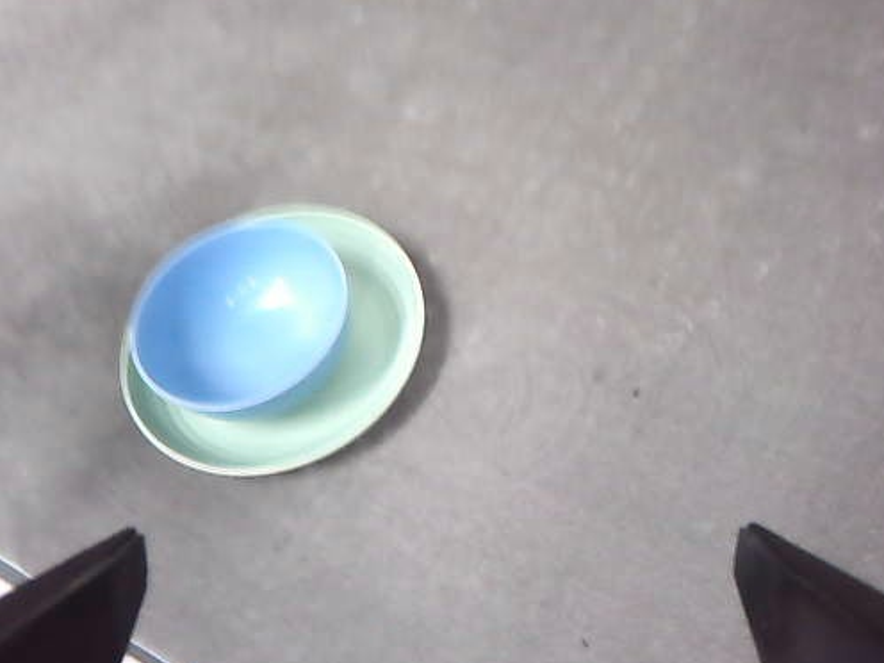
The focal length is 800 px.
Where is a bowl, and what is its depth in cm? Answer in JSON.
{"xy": [237, 316], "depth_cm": 53.6}
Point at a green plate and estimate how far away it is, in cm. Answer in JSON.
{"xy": [250, 446], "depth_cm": 50.1}
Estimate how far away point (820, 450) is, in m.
0.442
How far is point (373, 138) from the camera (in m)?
0.624
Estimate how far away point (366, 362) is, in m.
0.506
